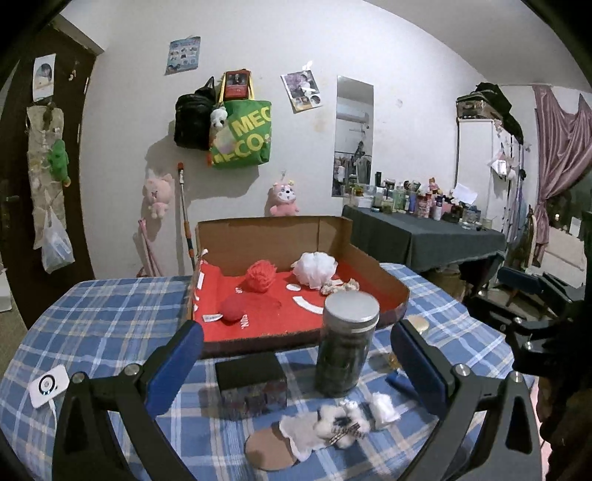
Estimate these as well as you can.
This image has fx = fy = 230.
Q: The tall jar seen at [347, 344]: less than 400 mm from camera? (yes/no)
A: Yes.
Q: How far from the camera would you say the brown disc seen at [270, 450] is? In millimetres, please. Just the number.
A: 163
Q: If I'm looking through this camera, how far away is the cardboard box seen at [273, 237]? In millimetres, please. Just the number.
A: 523
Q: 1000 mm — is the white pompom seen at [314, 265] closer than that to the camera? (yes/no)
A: Yes.
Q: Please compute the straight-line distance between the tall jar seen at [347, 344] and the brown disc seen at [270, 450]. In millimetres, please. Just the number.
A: 137
